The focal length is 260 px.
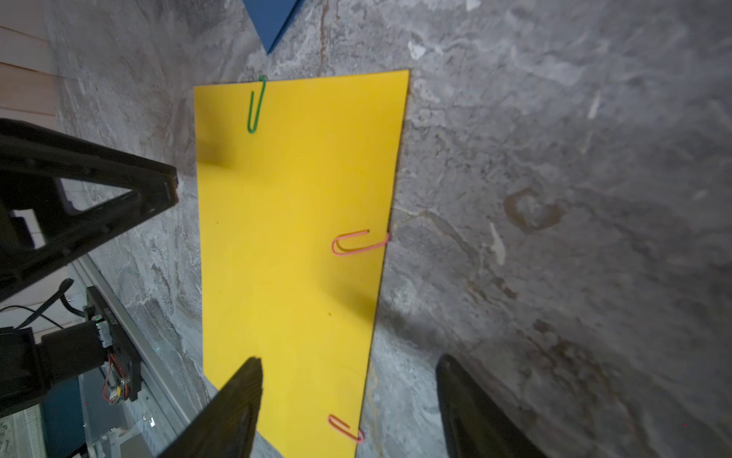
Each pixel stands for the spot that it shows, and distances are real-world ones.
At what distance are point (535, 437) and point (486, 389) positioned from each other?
0.060 feet

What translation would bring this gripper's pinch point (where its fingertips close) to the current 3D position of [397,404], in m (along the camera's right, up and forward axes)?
(0.020, -0.025, 0.021)

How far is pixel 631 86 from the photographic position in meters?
0.065

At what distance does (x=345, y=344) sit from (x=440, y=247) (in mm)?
68

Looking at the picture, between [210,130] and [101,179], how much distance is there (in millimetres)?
73

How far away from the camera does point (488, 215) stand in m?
0.087

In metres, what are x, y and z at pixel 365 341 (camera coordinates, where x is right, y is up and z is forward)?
(0.007, -0.051, 0.122)

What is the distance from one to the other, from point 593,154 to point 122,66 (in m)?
0.362

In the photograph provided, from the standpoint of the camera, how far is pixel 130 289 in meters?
0.314

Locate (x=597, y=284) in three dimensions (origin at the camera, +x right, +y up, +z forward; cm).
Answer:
(7.1, -1.6, 7.3)

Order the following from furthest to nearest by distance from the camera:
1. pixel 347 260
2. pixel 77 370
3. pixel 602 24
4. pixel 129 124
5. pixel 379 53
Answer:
pixel 77 370
pixel 129 124
pixel 347 260
pixel 379 53
pixel 602 24

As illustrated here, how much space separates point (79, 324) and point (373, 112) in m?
0.476

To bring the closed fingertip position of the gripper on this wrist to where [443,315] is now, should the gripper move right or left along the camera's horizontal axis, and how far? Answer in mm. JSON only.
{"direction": "right", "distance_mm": 35}

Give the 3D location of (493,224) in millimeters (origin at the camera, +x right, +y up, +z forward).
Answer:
(48, 0, 86)

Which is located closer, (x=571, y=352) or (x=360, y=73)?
(x=571, y=352)

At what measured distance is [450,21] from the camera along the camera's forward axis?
0.086m

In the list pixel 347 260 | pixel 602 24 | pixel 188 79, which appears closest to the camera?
pixel 602 24

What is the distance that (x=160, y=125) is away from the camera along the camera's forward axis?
0.707 ft

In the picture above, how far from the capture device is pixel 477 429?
0.067 metres

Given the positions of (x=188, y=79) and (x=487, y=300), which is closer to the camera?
(x=487, y=300)

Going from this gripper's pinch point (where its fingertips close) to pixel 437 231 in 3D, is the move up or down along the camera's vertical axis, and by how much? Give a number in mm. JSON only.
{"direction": "up", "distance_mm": 48}

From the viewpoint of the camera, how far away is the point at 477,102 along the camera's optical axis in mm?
85

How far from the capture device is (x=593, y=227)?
0.072m

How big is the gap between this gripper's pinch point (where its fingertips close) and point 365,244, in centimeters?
4.8

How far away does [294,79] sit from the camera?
4.99 inches

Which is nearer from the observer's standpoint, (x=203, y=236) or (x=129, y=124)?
(x=203, y=236)
